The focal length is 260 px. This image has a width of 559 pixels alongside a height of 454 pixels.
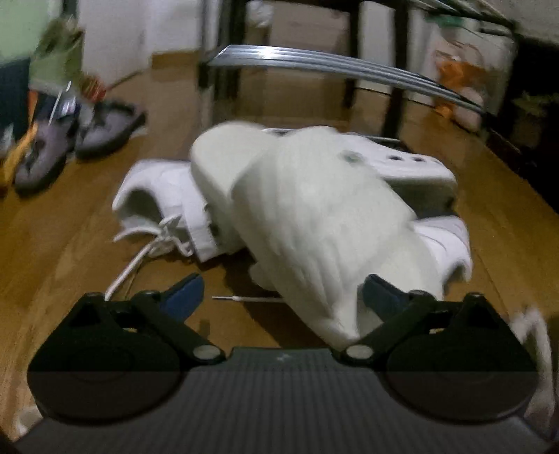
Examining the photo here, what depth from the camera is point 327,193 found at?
0.151 metres

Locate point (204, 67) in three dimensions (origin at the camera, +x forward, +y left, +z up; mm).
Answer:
(241, 82, 165)

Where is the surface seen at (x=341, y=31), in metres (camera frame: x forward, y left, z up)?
(1.092, -0.321, 0.989)

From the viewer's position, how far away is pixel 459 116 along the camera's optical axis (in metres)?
1.023

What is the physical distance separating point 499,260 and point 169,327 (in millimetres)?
501

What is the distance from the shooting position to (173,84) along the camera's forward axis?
1.008 meters

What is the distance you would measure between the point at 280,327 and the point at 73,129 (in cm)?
60.2

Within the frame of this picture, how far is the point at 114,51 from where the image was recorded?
979 mm

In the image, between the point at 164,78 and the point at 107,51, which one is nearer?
the point at 107,51

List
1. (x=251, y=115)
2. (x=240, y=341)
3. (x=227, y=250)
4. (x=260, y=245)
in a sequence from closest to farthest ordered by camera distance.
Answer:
(x=260, y=245), (x=240, y=341), (x=227, y=250), (x=251, y=115)

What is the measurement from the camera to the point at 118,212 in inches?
10.24

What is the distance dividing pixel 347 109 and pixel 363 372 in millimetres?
964

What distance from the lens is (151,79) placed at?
116.3cm

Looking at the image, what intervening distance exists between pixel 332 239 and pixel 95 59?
137.9cm

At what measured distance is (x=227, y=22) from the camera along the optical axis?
0.387 meters

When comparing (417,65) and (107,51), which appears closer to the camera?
(107,51)

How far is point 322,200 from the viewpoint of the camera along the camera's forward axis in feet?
0.488

